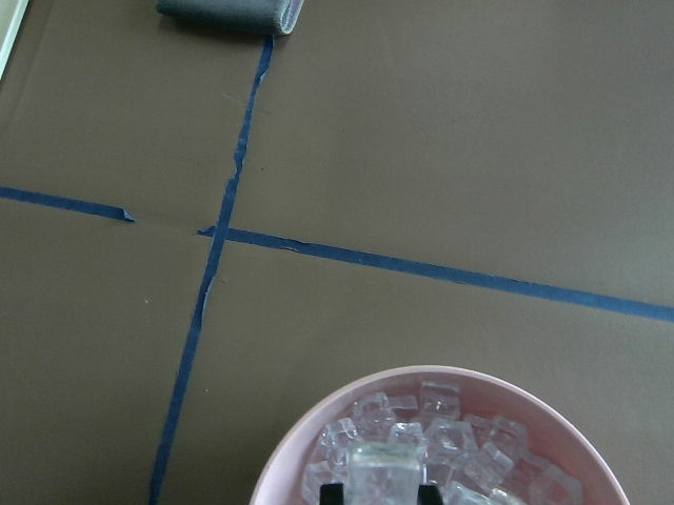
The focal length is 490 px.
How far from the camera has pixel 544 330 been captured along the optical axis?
0.354 meters

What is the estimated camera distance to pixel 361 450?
16.5cm

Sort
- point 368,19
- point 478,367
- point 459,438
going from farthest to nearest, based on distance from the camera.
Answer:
1. point 368,19
2. point 478,367
3. point 459,438

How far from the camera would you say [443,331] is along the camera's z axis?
0.361m

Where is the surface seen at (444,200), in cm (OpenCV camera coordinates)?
(8.3, -4.0, 38.1)

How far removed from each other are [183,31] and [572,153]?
347mm

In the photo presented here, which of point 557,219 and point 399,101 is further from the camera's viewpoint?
point 399,101

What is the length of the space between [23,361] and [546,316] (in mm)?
406

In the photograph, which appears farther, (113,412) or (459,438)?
(113,412)

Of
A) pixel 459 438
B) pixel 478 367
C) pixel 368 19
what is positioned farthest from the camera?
pixel 368 19

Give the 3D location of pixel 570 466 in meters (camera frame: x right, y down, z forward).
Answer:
(0.130, 0.121, 0.272)

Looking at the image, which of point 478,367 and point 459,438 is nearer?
point 459,438

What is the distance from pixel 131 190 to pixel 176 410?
0.183 meters

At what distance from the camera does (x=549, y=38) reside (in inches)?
15.74

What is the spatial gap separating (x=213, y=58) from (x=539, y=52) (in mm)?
276

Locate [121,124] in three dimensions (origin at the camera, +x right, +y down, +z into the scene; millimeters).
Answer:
(-188, -110, 422)

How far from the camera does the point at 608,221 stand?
1.198ft

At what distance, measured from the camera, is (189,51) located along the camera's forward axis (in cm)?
43.1

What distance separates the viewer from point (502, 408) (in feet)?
0.936

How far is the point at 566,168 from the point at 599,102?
6.3cm

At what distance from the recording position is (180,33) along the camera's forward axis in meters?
0.435

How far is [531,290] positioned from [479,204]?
0.248 feet

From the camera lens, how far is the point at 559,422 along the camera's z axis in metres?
0.249
